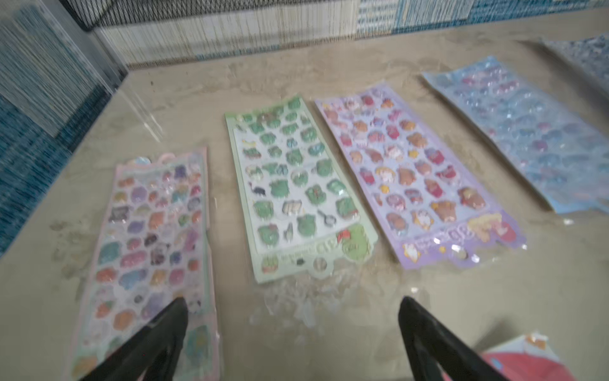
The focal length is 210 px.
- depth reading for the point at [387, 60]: 310 mm
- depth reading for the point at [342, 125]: 234 mm
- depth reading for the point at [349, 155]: 208 mm
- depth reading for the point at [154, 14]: 266 mm
